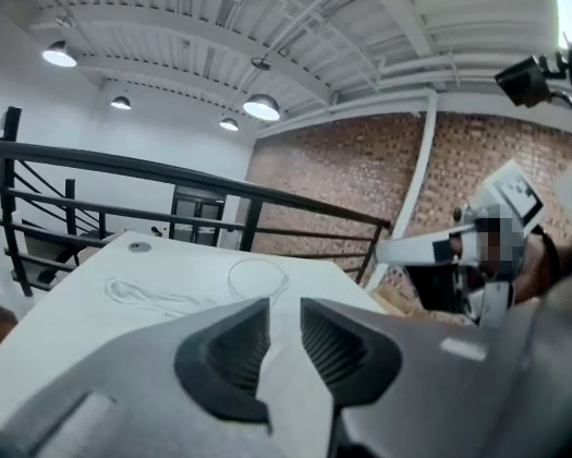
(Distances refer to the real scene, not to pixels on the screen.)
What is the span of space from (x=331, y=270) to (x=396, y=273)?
139.4 centimetres

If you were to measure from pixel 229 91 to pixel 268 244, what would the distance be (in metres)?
3.79

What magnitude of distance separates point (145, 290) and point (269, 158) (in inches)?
175.45

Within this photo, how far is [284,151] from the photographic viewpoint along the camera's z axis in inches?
141.49

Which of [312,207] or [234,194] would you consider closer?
[234,194]

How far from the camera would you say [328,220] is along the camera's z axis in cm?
241.8

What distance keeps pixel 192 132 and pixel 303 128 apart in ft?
11.85

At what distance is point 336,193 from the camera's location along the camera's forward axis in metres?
2.34

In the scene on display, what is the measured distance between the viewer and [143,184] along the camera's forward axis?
3927 millimetres

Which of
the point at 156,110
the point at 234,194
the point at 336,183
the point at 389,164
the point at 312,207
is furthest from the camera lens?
the point at 156,110

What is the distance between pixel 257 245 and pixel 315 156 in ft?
8.12

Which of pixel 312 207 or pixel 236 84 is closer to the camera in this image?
pixel 312 207

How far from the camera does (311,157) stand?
2836mm

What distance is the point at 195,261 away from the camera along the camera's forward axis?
0.42 meters

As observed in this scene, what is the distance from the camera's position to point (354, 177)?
2090 millimetres

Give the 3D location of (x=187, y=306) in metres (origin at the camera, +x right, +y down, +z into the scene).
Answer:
(-0.182, 0.150, 0.265)

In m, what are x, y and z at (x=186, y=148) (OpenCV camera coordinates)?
(-3.116, -2.506, 4.275)

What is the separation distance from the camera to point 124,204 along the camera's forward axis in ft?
12.38

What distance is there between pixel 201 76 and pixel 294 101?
2.28 m

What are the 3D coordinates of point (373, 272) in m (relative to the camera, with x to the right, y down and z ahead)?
(1.001, 0.503, 1.758)

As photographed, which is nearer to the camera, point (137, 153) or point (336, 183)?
point (336, 183)

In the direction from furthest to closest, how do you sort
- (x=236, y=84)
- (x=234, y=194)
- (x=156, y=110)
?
1. (x=156, y=110)
2. (x=236, y=84)
3. (x=234, y=194)

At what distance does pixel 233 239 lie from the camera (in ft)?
17.13
